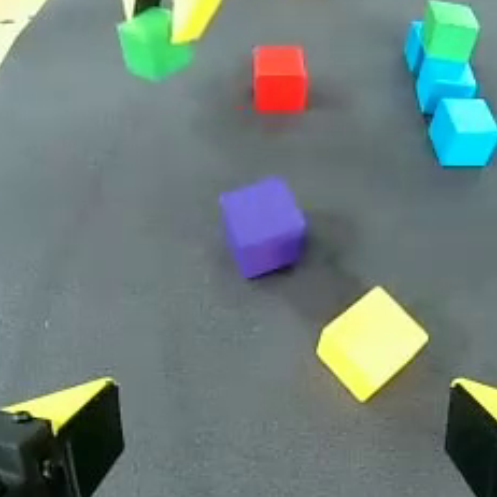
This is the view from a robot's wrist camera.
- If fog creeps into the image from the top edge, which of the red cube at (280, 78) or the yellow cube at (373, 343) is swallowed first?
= the red cube
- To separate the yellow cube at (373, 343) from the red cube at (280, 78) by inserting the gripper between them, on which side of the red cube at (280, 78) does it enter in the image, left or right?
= right
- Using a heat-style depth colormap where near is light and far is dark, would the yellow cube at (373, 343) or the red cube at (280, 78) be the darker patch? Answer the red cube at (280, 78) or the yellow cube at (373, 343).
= the red cube
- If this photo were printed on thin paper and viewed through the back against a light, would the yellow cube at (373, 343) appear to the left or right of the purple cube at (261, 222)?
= left
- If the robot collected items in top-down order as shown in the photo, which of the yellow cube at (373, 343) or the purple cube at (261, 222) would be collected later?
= the yellow cube
